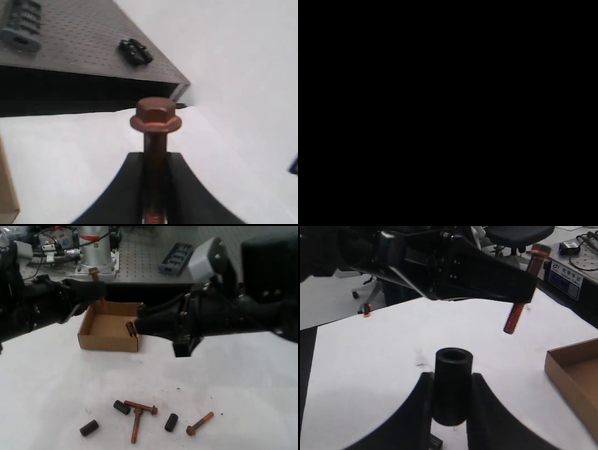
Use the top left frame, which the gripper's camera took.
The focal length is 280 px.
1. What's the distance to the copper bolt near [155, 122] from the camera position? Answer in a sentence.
The distance between the camera and the copper bolt near [155, 122] comes out to 0.106 meters.
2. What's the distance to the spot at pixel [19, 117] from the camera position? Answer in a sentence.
The distance between the camera and the spot at pixel [19, 117] comes out to 0.463 meters.
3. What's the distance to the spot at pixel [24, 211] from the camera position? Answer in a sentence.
The distance between the camera and the spot at pixel [24, 211] comes out to 0.356 meters.
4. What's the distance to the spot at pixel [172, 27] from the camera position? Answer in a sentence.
The distance between the camera and the spot at pixel [172, 27] comes out to 0.985 meters.
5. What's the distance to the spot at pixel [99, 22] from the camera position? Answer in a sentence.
The distance between the camera and the spot at pixel [99, 22] comes out to 0.846 meters.
